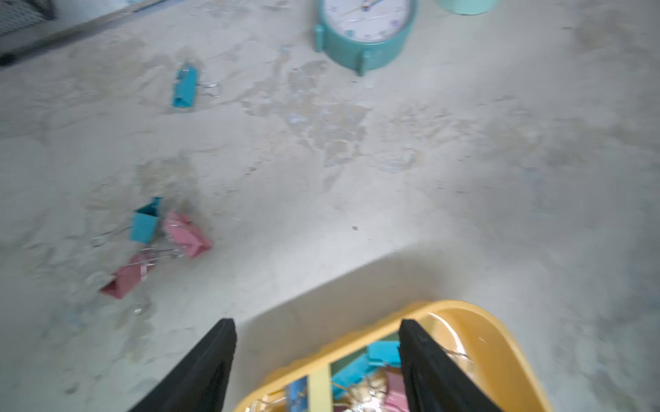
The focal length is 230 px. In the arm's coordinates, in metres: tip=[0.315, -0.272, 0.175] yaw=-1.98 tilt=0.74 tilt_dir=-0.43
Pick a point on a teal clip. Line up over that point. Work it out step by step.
Teal clip: pixel (145, 219)
Spot straight below the gripper: (317, 292)
Error right in the picture ≈ -0.177 m
Error up in the picture ≈ 0.069 m
Picture right, in the arm's axes = (cos(yaw), sin(yaw)) = (cos(-1.98), sin(-1.98)) = (-0.398, -0.917)
Picture up, in the arm's axes = (-sin(yaw), cos(yaw)) = (0.917, -0.398)
Move = error right × picture right + error up × picture up = -0.177 × (-0.398, -0.917) + 0.069 × (0.917, -0.398) = (0.134, 0.135) m
Target = tip + move = (0.315, -0.272) + (0.134, 0.135) = (0.449, -0.137) m
Distance to move = √(0.134² + 0.135²) = 0.190 m
Already lined up (within 0.02 m)? 0.190 ≥ 0.02, so no
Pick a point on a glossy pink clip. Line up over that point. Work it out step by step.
Glossy pink clip: pixel (184, 233)
Spot straight below the gripper: (317, 292)
Error right in the picture ≈ -0.141 m
Error up in the picture ≈ 0.057 m
Picture right, in the arm's axes = (cos(yaw), sin(yaw)) = (cos(-1.98), sin(-1.98)) = (-0.398, -0.917)
Picture up, in the arm's axes = (-sin(yaw), cos(yaw)) = (0.917, -0.398)
Move = error right × picture right + error up × picture up = -0.141 × (-0.398, -0.917) + 0.057 × (0.917, -0.398) = (0.108, 0.107) m
Target = tip + move = (0.315, -0.272) + (0.108, 0.107) = (0.423, -0.165) m
Distance to move = √(0.108² + 0.107²) = 0.152 m
Already lined up (within 0.02 m)? 0.152 ≥ 0.02, so no
